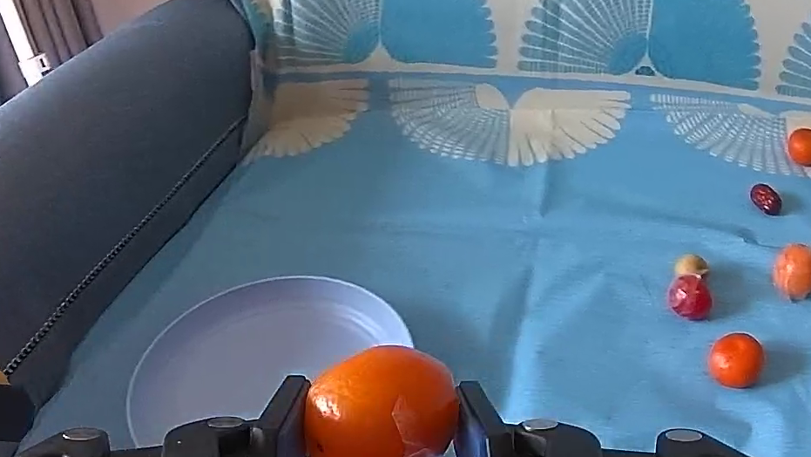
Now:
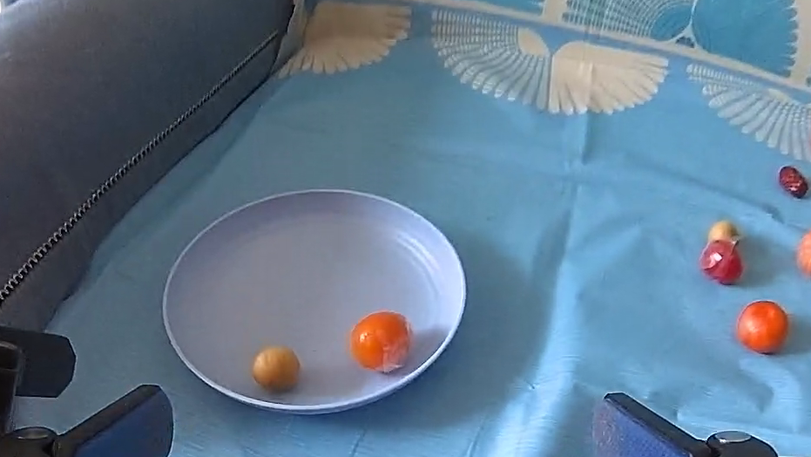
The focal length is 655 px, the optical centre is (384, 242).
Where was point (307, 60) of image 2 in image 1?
[269, 145]
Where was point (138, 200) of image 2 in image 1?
[110, 302]
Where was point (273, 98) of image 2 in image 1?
[237, 187]
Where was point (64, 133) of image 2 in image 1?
[26, 247]
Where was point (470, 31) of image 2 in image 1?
[427, 95]
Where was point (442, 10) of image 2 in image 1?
[398, 77]
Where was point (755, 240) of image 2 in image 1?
[727, 268]
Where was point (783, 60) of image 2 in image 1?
[749, 72]
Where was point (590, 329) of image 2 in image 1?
[550, 388]
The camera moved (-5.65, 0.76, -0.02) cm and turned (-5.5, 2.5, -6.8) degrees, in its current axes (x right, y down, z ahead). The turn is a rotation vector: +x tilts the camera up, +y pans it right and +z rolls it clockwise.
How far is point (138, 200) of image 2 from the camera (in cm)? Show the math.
Same point in image 1: (110, 302)
Lens distortion: too large to triangulate
Estimated depth ~ 53.1 cm
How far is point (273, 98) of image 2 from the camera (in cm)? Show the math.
Same point in image 1: (237, 187)
Lens distortion: small
With the camera's turn undone = (237, 187) rotated by (5.5, -2.5, 6.8) degrees = (216, 103)
Parallax in x = 216 - 273 = -57 px
Pixels from centre = 216 - 384 = -168 px
Depth = (focal length * move right - pixels from centre * move ahead) / parallax = (655 * (-5.65) - (-168) * (-0.02)) / (-57) = (-3700.75 - 3.36) / (-57) = -3704.11 / (-57) = 65.0 cm
